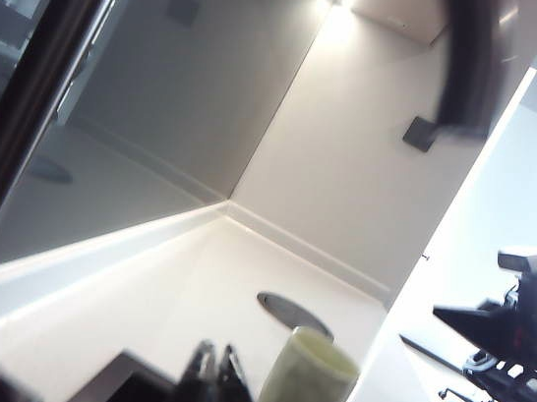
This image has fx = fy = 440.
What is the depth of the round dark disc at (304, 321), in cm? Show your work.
Real size ≈ 16.9 cm
Edge pixels: (256, 295), (334, 338)
Size in the image = √((334 - 256)² + (338 - 295)²) = 89 px
Distance = focal length · real size / size in the image = 440 · 16.9 / 89 = 83.6 cm
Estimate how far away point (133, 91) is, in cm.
53.0
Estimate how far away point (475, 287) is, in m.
3.848
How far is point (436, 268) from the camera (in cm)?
389.3
